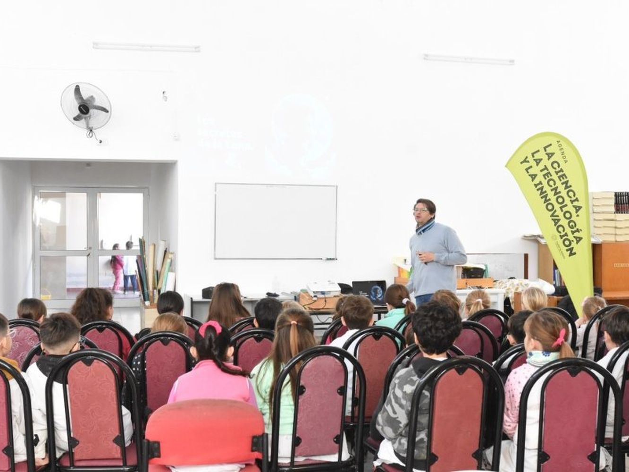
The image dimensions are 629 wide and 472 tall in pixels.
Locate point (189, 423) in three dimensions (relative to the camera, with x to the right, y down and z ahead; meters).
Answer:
(-0.37, 0.56, 2.24)

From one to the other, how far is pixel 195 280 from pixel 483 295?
3752 mm

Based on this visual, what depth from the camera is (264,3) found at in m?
8.20

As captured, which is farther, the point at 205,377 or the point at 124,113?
the point at 124,113

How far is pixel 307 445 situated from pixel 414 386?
20.9 inches

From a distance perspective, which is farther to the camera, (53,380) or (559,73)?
(559,73)

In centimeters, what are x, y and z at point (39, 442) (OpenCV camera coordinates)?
(-109, 82, 297)

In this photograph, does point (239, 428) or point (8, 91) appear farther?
point (8, 91)

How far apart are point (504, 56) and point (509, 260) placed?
2.38 meters

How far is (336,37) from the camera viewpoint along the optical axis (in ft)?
27.4

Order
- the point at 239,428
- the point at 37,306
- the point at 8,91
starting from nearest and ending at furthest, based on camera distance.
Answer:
the point at 239,428 < the point at 37,306 < the point at 8,91

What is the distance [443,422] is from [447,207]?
607 cm

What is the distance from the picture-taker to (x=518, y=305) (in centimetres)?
815

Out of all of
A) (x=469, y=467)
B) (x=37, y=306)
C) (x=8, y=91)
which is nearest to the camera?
(x=469, y=467)

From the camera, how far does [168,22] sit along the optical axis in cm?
805

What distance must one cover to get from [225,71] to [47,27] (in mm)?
1899

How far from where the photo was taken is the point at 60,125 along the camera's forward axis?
25.5 ft

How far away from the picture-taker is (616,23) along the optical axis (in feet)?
29.8

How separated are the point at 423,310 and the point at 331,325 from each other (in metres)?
1.43

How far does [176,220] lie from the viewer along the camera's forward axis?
8.13 meters

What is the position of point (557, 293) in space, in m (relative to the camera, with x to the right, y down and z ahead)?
(2.64, 0.62, 8.13)

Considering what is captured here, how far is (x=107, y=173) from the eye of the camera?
38.1 ft

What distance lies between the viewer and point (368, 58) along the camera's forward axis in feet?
27.6
